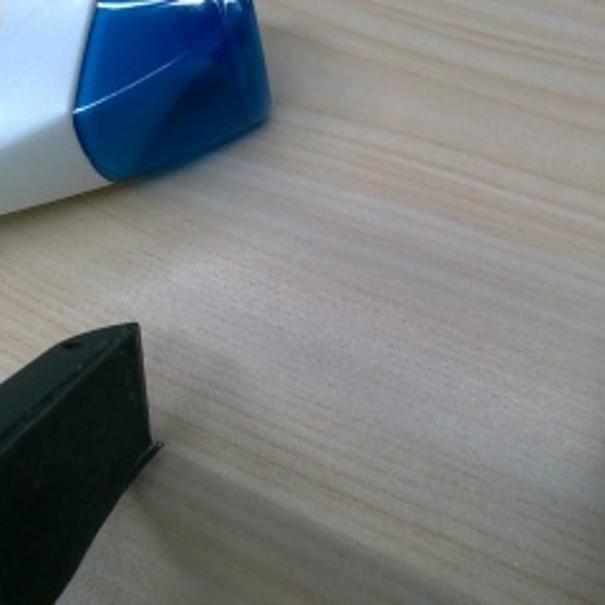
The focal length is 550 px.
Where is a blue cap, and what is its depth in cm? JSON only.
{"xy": [172, 89], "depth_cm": 10.4}
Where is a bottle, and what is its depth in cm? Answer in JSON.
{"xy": [3, 104], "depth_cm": 9.4}
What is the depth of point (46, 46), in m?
0.095
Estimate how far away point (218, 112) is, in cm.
11.2
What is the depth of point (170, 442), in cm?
9.6
